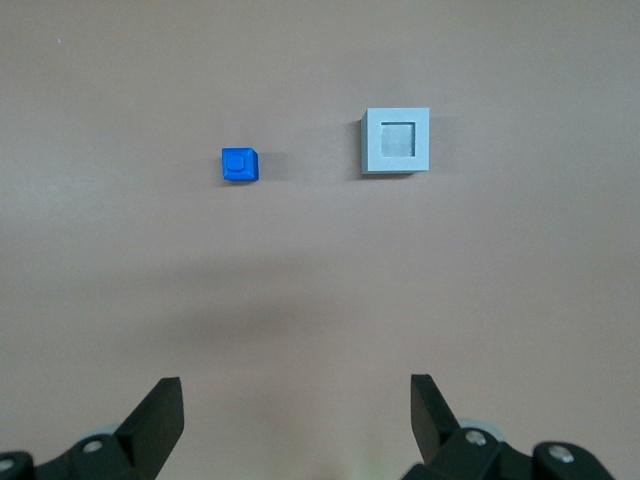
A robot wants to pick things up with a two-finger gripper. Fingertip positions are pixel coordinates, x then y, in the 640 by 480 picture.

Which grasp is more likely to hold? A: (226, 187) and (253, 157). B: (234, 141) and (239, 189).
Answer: B

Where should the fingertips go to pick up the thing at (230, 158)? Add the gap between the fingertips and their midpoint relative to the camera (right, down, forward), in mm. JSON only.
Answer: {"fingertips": [[218, 165], [262, 165]], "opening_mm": 67, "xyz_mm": [-128, -115, 589]}

